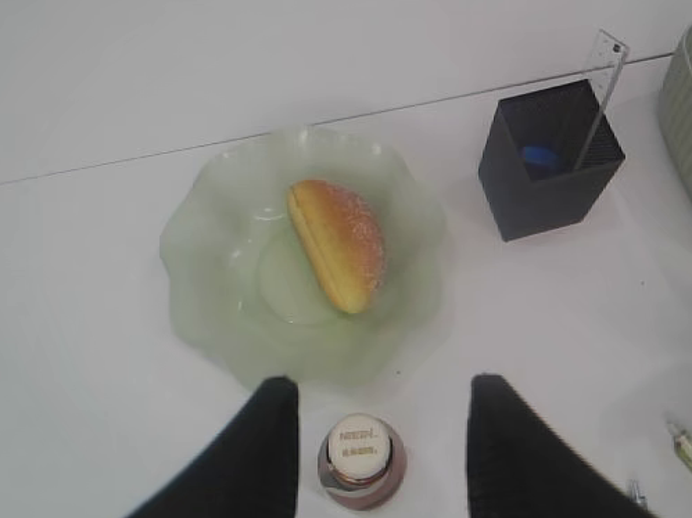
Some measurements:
A straight line from pixel x=461, y=137 to the plate at x=204, y=269 would be 10.0 inches long.
The distance of pixel x=264, y=220 from the coffee bottle at x=361, y=460 is about 10.7 inches.
Of the plate at x=204, y=269 and the coffee bottle at x=361, y=460, the camera is farther from the plate.
Between pixel x=74, y=295 and pixel x=416, y=457, the distance is 12.0 inches.
From the camera's viewpoint, the closer of pixel x=416, y=457 and pixel x=461, y=137 is pixel x=416, y=457.
